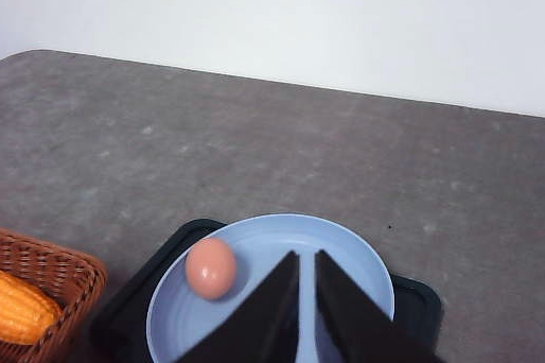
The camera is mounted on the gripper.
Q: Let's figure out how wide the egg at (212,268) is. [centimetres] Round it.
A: That'd be about 4 centimetres.
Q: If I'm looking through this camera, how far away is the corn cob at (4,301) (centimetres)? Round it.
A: 37 centimetres or so.
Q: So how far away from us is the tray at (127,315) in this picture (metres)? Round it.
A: I'd say 0.42 metres.
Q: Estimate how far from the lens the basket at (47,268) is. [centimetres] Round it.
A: Roughly 41 centimetres.
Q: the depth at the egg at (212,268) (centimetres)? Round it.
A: Around 41 centimetres.
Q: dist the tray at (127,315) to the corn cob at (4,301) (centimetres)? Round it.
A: Roughly 9 centimetres.
